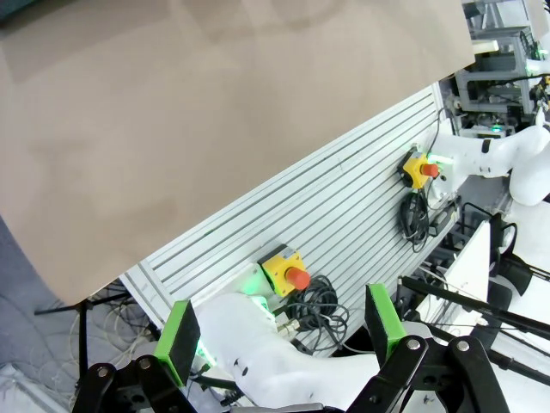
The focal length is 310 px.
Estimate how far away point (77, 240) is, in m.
0.33
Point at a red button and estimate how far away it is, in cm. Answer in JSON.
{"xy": [298, 277], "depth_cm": 59.2}
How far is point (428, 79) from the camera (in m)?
0.64
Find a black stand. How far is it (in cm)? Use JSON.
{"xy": [82, 348], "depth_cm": 57.5}
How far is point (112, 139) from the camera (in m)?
0.33
